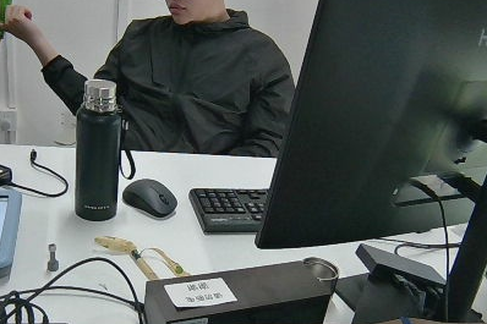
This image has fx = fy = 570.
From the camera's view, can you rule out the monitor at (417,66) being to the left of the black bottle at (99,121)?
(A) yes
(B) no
A
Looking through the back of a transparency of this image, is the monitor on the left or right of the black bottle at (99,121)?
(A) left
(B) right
A
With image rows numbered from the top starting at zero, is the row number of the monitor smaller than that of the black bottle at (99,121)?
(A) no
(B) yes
B
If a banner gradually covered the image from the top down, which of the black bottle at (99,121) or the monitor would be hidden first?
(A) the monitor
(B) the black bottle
A
